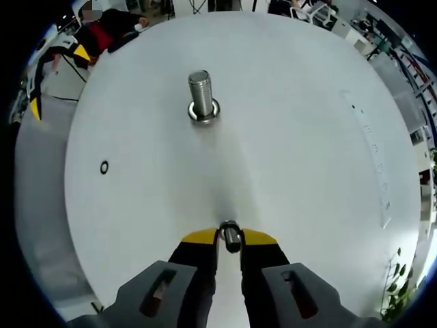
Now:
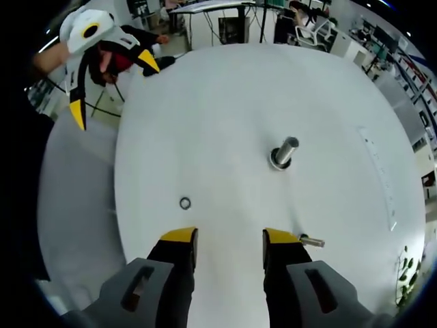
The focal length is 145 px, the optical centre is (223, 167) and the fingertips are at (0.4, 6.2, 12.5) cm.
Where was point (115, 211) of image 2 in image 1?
[63, 190]
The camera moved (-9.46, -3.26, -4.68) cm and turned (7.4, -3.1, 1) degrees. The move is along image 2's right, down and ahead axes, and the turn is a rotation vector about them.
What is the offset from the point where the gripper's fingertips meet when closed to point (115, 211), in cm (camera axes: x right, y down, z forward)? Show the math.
Same point in image 1: (63, 190)
Lens distortion: too large to triangulate
Depth ≈ 20.6 cm
Right of the camera ≈ -20.3 cm
Down from the camera ≈ 8.3 cm
Offset = (right, down, depth) - fingertips = (-20.3, 8.3, 20.6) - (0.4, 6.2, 12.5) = (-20.7, 2.1, 8.1) cm
Would the fingertips close on that exact spot? no
